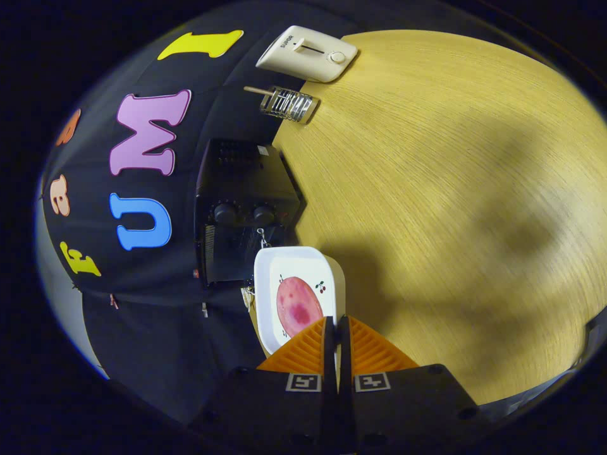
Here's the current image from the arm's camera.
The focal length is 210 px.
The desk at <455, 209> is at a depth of 153 millimetres.
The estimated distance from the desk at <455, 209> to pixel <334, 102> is 295 millimetres.
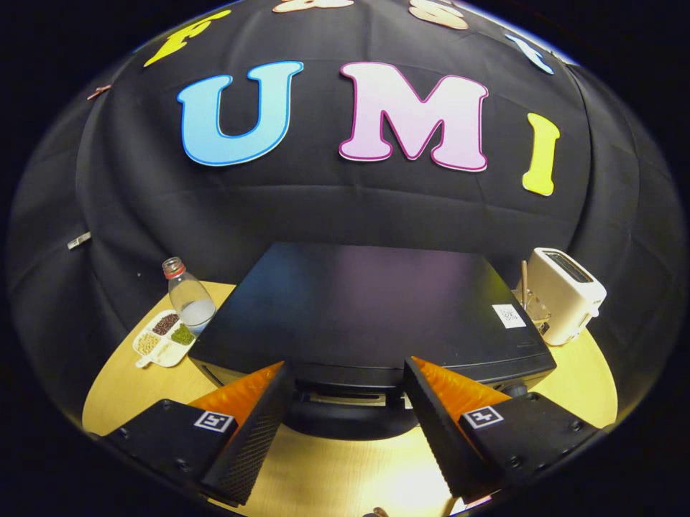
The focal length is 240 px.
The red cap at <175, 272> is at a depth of 244 millimetres.
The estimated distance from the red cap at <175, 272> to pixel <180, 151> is 464 millimetres.
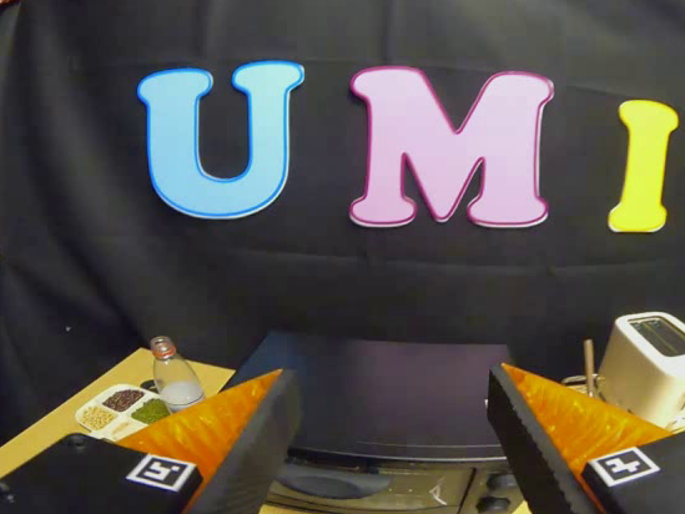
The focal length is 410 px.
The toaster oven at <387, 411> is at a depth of 378 millimetres.
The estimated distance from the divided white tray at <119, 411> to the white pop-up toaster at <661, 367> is 847 millimetres.
